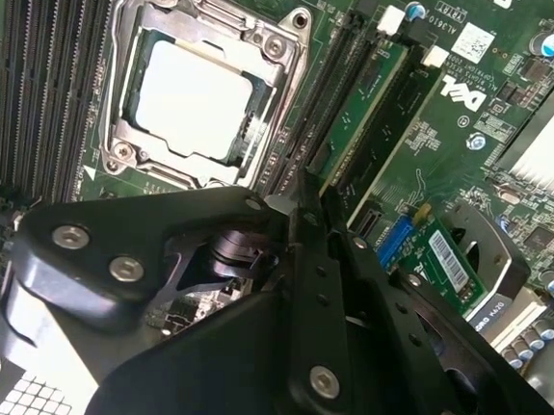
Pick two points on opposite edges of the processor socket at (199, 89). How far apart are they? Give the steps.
Real size ≈ 7.4 cm
Endpoints: (117, 75), (289, 106)
Apparent size = √((289 - 117)² + (106 - 75)²) = 175 px
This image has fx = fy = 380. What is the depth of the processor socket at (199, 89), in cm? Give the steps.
Distance = focal length · real size / apparent size = 380 · 7.4 / 175 = 16.1 cm
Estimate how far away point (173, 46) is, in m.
0.151
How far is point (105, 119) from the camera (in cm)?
17.3
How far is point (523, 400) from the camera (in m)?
0.088
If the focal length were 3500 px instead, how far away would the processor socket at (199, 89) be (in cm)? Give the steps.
Distance = focal length · real size / apparent size = 3500 · 7.4 / 175 = 148.0 cm
